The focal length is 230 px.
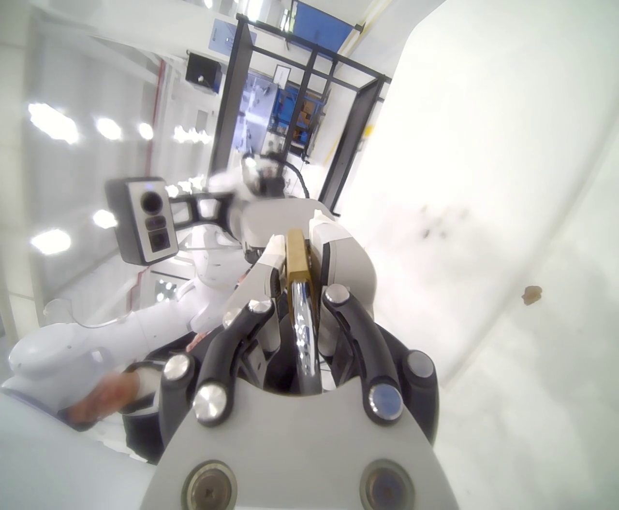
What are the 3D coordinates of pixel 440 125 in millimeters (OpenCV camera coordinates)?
(163, -146, 280)

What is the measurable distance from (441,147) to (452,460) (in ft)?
0.990

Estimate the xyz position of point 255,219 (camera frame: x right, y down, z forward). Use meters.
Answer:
(-0.041, -0.020, 0.184)

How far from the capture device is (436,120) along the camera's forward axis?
0.950 feet

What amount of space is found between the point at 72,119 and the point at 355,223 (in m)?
5.213

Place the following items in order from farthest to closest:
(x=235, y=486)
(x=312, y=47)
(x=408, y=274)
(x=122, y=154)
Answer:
(x=122, y=154), (x=312, y=47), (x=408, y=274), (x=235, y=486)

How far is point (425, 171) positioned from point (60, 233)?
5441 millimetres

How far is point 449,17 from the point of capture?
0.311 meters

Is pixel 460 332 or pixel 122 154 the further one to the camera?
pixel 122 154

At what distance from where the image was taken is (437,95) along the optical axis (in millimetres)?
297

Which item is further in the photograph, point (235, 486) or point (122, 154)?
point (122, 154)

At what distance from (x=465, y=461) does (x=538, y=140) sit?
0.244 metres

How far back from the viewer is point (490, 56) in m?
0.223

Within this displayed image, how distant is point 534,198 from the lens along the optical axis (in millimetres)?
159

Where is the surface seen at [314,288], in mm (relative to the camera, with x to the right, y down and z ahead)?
(3, 22, 117)

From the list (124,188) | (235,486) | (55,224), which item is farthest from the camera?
(55,224)

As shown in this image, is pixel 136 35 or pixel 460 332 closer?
pixel 460 332

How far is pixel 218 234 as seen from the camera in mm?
323

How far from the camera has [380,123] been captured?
0.462m

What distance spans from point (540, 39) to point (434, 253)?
20.6cm

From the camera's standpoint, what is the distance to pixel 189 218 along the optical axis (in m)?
0.228

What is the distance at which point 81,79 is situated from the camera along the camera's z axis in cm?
338.5

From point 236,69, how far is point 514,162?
1.254 meters
